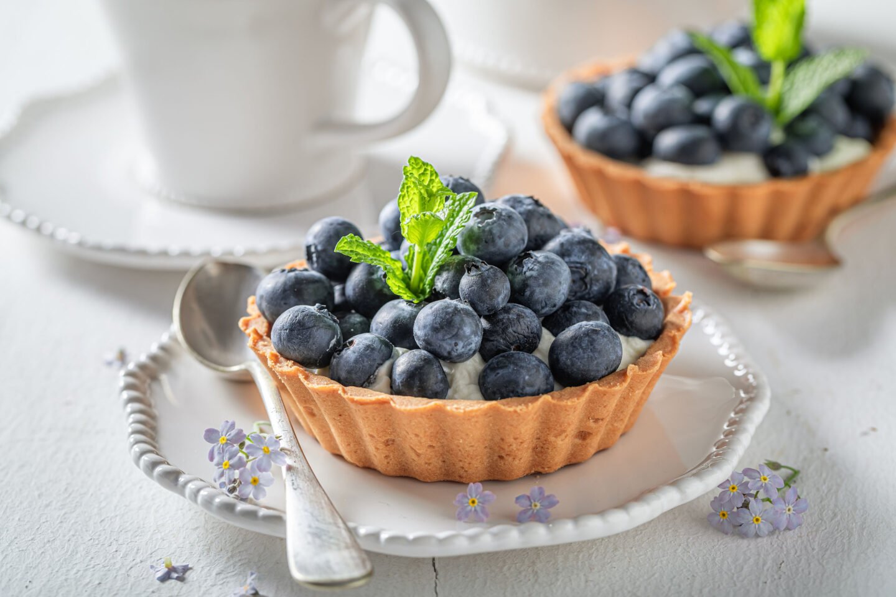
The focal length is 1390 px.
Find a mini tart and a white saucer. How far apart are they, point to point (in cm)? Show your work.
Mini tart: pixel (472, 423), depth ≈ 31.3 cm
White saucer: pixel (421, 510), depth ≈ 31.6 cm
Gap across the image ≈ 2.3 cm
Depth gap = 31.6 - 31.3 = 0.3 cm
Distance = sqrt(gap across the image^2 + depth gap^2) = sqrt(2.3^2 + 0.3^2) = 2.3 cm
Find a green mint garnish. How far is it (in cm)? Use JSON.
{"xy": [420, 232], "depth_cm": 32.3}
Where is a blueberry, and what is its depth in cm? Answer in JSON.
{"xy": [291, 291], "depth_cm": 33.5}
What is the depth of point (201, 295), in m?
0.377
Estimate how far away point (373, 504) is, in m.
0.318
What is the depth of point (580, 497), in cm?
32.0
